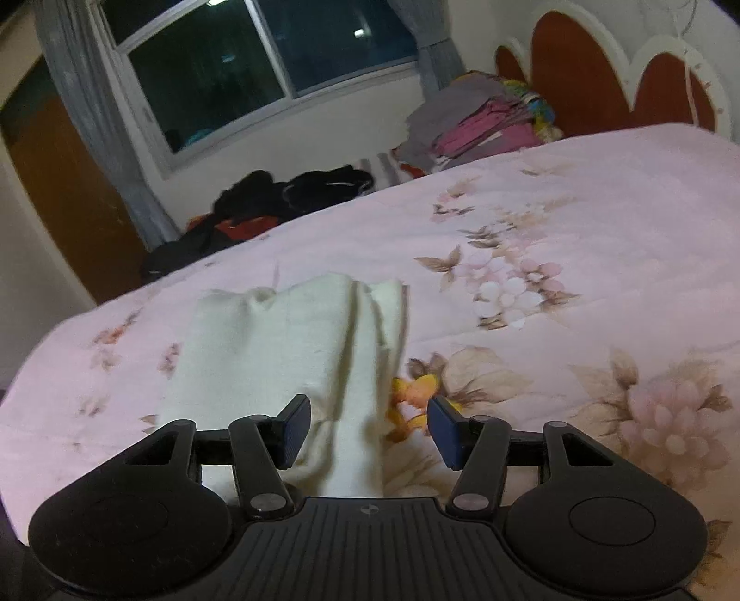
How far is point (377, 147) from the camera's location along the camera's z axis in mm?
1754

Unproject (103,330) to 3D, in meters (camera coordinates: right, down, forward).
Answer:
(-0.489, 0.020, 0.504)

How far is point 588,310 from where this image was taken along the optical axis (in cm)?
23.1

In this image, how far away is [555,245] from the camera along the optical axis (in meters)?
0.30

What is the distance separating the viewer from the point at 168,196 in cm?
176.5

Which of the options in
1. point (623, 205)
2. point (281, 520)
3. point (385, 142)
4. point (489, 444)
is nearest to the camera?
point (281, 520)

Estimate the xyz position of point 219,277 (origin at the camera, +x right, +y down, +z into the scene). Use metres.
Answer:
(-0.221, -0.064, 0.481)

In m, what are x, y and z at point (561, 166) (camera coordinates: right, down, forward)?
(0.282, -0.224, 0.409)

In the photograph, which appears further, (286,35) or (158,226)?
(158,226)

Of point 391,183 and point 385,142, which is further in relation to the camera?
point 385,142

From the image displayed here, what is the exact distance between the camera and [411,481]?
0.19 metres

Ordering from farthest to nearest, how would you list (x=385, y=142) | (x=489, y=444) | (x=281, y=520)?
(x=385, y=142) → (x=489, y=444) → (x=281, y=520)

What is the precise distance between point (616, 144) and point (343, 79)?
160.6 centimetres

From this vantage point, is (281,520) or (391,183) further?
(391,183)

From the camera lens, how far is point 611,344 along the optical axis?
202mm

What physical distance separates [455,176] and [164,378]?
473 millimetres

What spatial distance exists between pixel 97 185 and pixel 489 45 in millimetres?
2513

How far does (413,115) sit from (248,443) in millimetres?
1758

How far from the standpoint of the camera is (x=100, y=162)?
1406 millimetres

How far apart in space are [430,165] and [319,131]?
2.587 feet

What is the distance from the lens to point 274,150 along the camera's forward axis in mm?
1713

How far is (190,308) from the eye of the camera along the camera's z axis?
17.48 inches

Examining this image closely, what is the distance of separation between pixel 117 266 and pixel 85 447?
2269 millimetres
